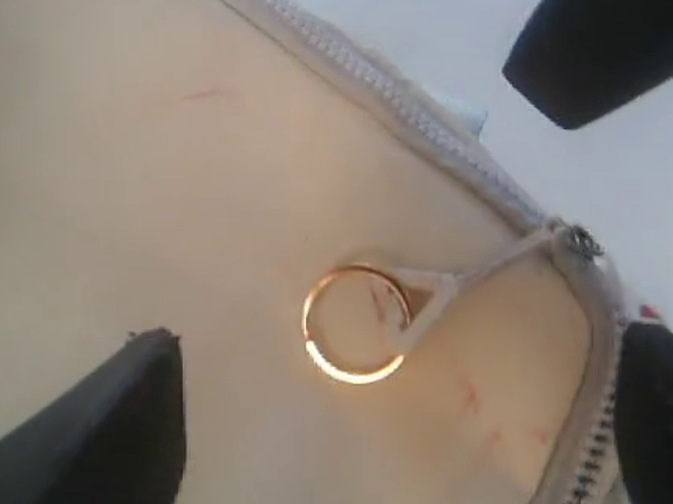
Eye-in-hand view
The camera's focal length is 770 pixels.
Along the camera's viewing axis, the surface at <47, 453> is 85 mm out.
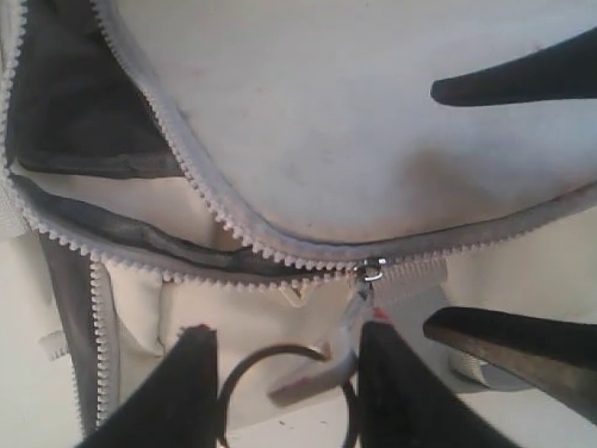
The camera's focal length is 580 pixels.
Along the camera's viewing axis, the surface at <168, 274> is 196 mm out.
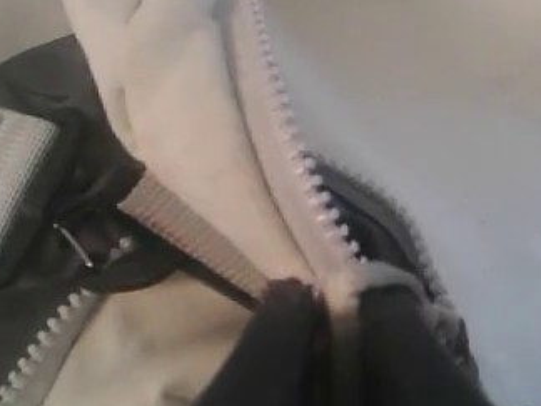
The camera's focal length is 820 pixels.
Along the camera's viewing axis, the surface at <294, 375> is 90 mm out.
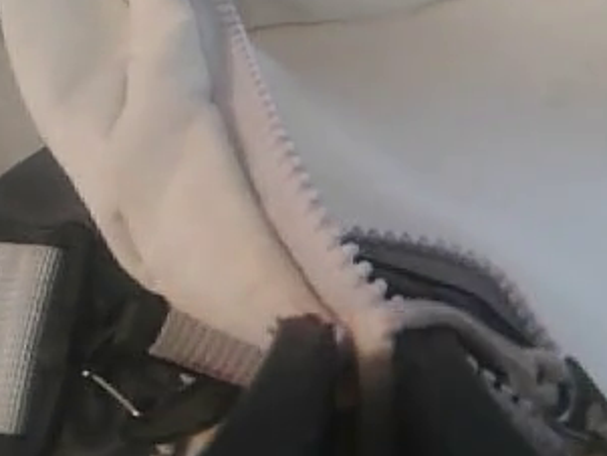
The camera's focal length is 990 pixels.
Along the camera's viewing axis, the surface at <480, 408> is 95 mm out.
